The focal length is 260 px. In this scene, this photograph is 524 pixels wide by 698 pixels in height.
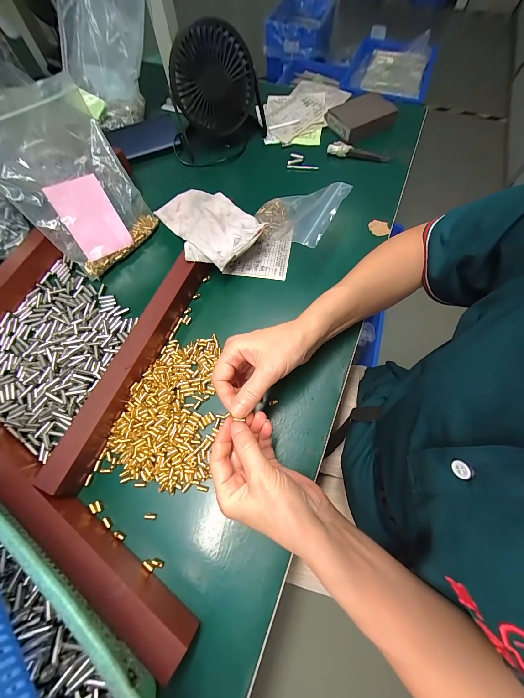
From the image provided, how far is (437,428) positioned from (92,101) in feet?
2.23

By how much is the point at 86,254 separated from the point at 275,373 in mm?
319

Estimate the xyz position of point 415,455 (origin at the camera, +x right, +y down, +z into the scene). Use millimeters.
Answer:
(116, 81, 200)

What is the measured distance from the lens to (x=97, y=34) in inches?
16.49

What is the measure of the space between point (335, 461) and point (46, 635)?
396mm

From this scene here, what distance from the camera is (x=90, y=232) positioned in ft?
1.16

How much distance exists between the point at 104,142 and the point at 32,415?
1.139ft

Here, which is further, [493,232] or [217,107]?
[217,107]

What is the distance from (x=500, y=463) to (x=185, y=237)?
393 millimetres

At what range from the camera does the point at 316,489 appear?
22.2 cm

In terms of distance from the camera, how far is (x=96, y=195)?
1.162 ft

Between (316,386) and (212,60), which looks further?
(212,60)

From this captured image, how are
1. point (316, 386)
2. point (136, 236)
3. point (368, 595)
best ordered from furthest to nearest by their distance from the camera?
point (136, 236) → point (316, 386) → point (368, 595)

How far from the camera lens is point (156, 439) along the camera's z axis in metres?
0.28

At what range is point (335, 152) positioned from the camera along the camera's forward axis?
436 millimetres

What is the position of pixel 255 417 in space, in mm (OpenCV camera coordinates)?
(-6, 62, 241)

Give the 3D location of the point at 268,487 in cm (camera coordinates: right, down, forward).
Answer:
(0.5, 10.4, 19.9)

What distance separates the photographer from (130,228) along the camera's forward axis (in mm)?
385

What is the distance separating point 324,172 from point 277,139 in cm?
11.4

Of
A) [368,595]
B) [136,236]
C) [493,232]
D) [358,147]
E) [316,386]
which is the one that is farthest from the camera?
[358,147]

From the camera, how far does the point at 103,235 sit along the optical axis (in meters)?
0.36

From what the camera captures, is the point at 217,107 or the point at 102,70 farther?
the point at 102,70

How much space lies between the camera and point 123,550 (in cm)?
25.3
